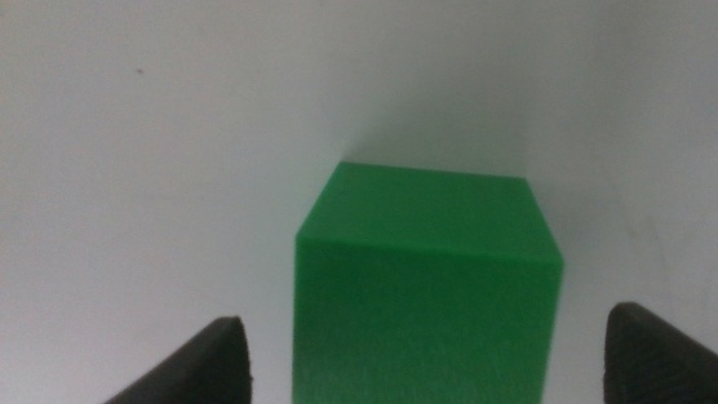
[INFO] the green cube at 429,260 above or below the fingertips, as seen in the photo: above
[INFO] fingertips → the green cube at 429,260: 1 inch
